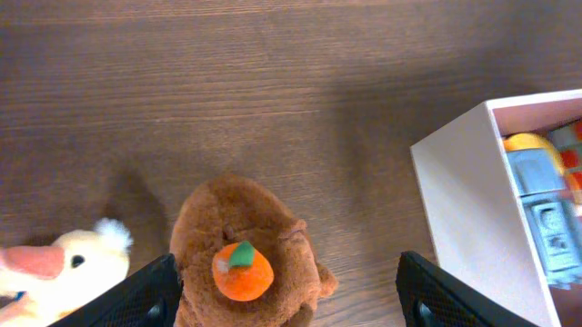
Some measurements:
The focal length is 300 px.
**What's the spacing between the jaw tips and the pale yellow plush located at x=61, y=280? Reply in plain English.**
Estimated at 15.3 centimeters.

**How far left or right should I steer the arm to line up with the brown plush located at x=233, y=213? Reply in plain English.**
Looks like 2.8 centimeters left.

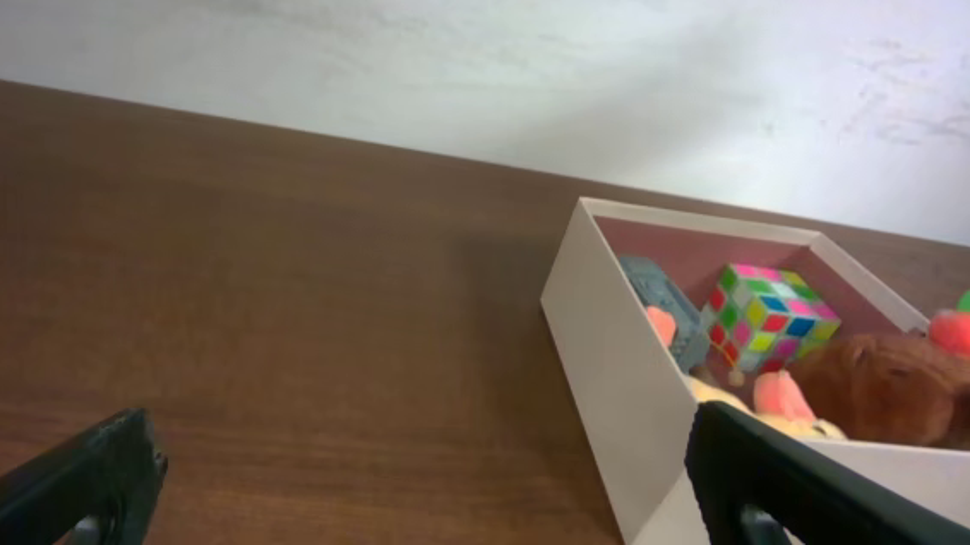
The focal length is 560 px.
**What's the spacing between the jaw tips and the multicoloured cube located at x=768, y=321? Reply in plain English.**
Estimated at 36.0 centimeters.

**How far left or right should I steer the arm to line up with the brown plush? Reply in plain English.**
Looks like 22.2 centimeters right.

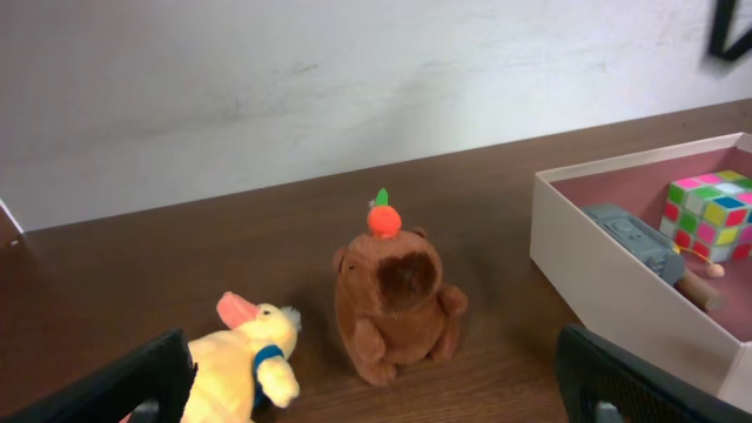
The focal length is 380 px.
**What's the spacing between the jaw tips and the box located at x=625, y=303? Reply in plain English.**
Estimated at 21.3 centimeters.

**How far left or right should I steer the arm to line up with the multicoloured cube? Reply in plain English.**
Looks like 27.7 centimeters right.

